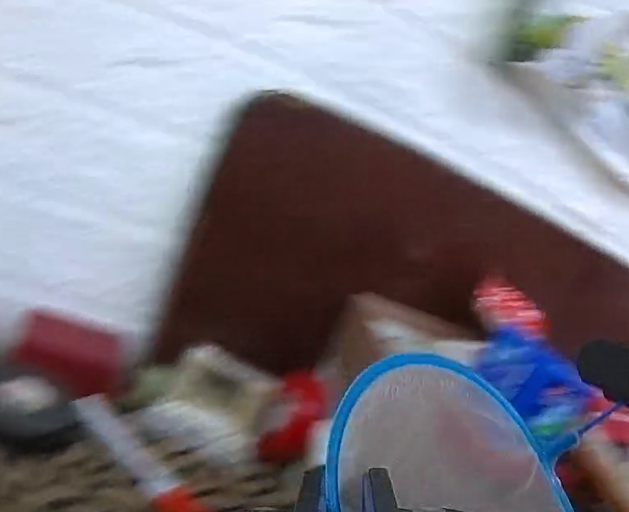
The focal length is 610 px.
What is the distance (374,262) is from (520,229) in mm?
136

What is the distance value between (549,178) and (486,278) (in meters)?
0.113

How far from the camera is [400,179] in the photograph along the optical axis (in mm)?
472

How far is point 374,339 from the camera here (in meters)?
0.426

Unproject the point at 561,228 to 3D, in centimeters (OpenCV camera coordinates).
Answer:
(22.4, -3.0, 52.4)

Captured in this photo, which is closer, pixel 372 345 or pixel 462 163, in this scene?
pixel 372 345

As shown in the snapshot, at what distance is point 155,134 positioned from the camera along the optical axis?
42.9cm

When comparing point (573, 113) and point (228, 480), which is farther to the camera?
point (573, 113)

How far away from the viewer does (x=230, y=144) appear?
43.3 centimetres

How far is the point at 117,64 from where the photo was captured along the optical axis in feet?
1.325

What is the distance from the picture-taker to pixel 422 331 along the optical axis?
1.650 feet

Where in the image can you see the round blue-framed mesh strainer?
(435, 442)

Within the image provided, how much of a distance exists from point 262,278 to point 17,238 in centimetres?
19.3

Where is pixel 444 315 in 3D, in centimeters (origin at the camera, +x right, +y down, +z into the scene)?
(11.3, 5.1, 52.2)

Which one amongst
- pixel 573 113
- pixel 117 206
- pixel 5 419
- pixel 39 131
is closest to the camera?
pixel 5 419

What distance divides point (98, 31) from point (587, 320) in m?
0.510

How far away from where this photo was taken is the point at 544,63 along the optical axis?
0.433 metres

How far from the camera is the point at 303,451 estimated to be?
0.413m
